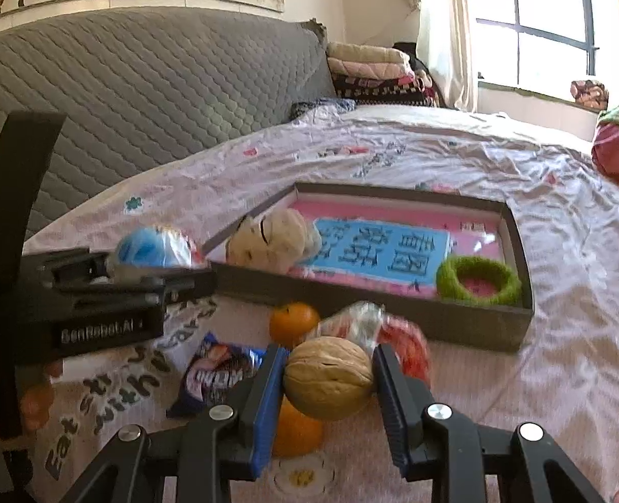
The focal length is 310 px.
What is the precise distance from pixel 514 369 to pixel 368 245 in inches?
7.73

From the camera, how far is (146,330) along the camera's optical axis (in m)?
0.12

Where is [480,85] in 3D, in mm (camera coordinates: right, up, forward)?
(1469, 1512, 2174)

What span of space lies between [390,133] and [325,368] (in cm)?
83.0

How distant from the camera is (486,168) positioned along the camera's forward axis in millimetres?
551

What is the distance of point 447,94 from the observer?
2.13m

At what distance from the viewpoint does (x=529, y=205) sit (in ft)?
1.32

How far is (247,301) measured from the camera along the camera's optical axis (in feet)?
0.90

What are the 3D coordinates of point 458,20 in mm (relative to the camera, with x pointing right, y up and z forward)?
(1153, 1927, 1813)

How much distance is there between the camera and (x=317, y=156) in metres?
0.65

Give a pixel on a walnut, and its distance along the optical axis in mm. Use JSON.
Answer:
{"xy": [327, 377], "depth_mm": 98}

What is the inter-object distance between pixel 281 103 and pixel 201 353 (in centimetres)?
135.7

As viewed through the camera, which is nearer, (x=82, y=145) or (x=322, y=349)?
(x=322, y=349)

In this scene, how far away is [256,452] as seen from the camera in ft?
0.21

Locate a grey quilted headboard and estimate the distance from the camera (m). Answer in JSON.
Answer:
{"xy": [157, 94], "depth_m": 0.775}

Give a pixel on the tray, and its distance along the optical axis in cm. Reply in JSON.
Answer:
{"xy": [476, 321], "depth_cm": 18.7}

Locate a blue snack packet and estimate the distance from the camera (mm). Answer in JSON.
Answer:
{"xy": [212, 373], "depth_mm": 177}

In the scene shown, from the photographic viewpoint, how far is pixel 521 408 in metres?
0.14

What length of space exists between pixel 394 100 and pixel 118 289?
1.99 meters

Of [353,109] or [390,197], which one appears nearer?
[390,197]

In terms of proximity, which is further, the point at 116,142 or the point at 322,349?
the point at 116,142
